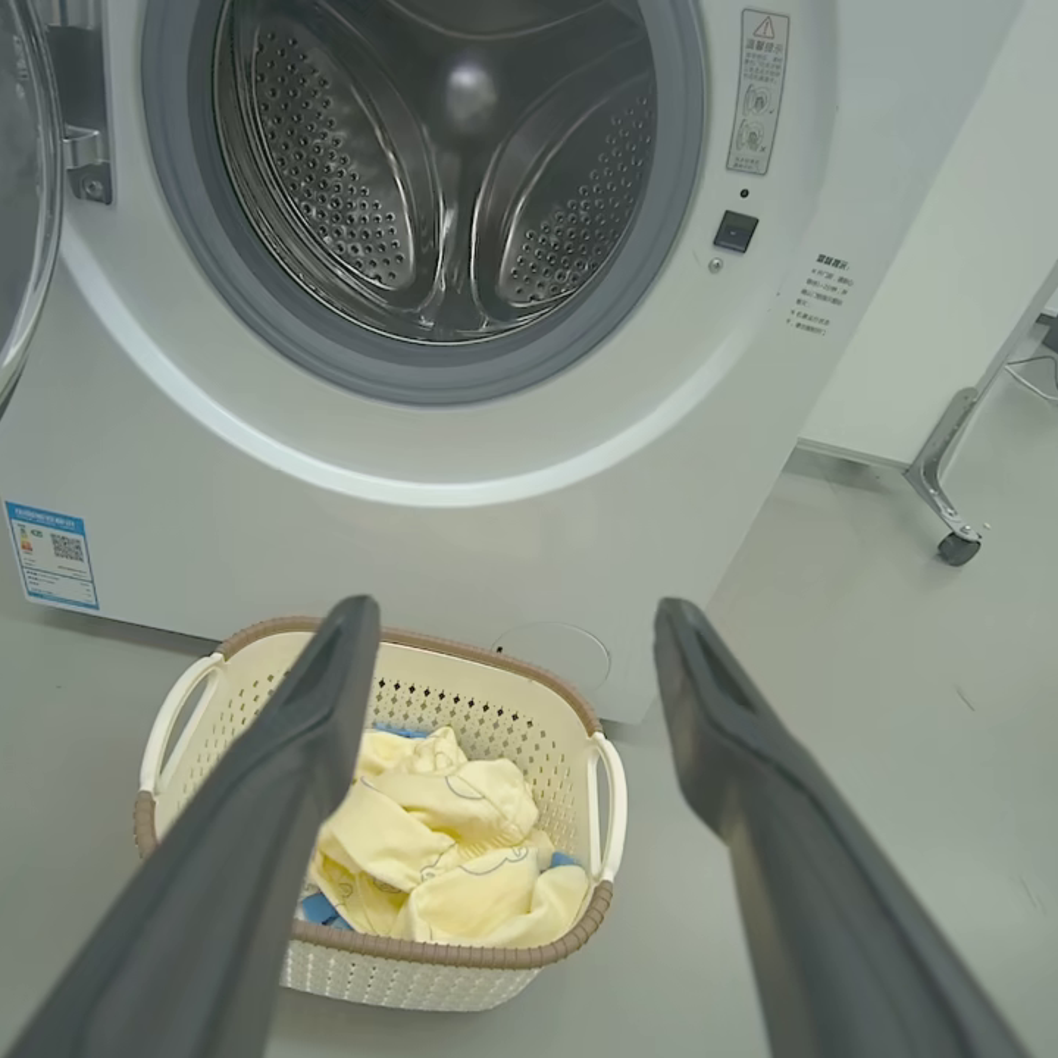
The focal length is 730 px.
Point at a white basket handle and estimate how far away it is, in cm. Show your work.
Pixel: (609, 751)
Edge pixels: (609, 741), (611, 880)
Size in the image = sqrt((611 - 609)^2 + (880 - 741)^2) = 139 px
True size: about 8.8 cm
Distance = focal length * true size / size in the image = 730 * 8.8 / 139 = 46.2 cm
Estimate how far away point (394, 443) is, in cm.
53.7
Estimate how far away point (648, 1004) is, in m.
0.510
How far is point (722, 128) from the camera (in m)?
0.405
